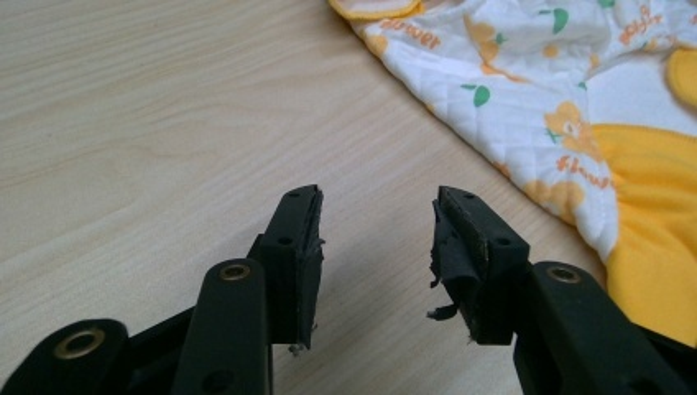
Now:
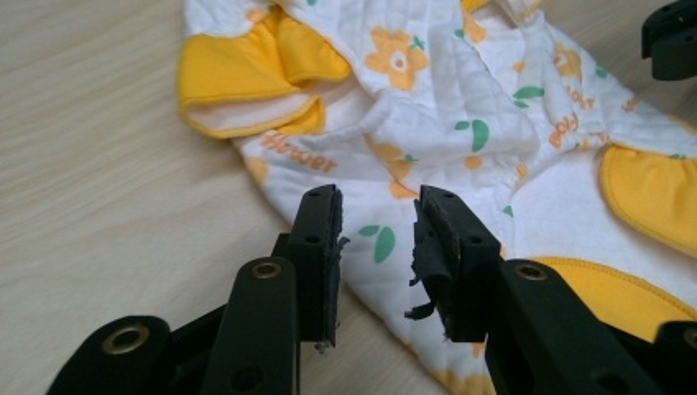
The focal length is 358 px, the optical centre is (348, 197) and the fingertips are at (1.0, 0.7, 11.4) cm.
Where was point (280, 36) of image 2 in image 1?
out of view
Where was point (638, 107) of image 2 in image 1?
out of view
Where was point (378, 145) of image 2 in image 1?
[475, 26]
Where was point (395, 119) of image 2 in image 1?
[489, 4]
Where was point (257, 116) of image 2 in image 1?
[377, 5]
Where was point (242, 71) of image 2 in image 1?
out of view
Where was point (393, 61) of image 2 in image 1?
out of view
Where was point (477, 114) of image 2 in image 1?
[557, 4]
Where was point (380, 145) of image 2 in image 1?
[476, 26]
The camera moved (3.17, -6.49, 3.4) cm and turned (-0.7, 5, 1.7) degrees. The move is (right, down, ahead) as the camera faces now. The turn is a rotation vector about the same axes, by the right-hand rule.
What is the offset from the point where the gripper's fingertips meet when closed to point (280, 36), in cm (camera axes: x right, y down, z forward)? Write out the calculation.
Match in image 1: out of view, so can't triangulate
Depth by eye ≈ 16.2 cm
Right of the camera = (x − centre x) × depth ÷ focal length = (280 − 348) × 16.2 ÷ 358 = -3.1 cm
Down from the camera = (y − centre y) × depth ÷ focal length = (36 − 197) × 16.2 ÷ 358 = -7.3 cm
Offset = (right, down, depth) − fingertips = (-3.1, -7.3, 16.2) − (1.0, 0.7, 11.4) = (-4.1, -8.0, 4.8) cm
Between the fingers? no
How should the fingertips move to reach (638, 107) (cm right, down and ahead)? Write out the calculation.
Match in image 1: out of view, so can't triangulate
Depth by eye ≈ 19.3 cm
Right of the camera ≈ 15.8 cm
Down from the camera ≈ -4.9 cm
Offset = (right, down, depth) − fingertips = (15.8, -4.9, 19.3) − (1.0, 0.7, 11.4) = (14.8, -5.6, 7.9) cm
Between the fingers? no
